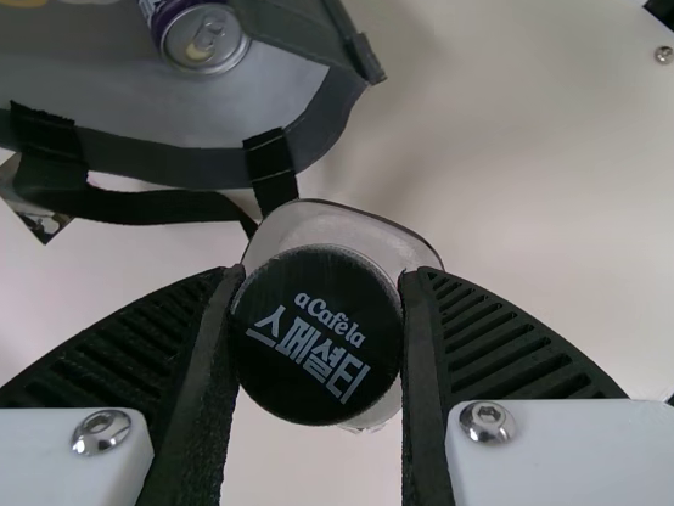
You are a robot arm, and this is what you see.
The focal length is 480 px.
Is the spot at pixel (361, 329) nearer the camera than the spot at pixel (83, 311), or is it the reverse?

The spot at pixel (361, 329)

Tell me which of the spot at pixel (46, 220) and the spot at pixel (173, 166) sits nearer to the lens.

The spot at pixel (173, 166)

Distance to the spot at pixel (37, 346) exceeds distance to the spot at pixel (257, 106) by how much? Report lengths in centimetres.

4.5 centimeters

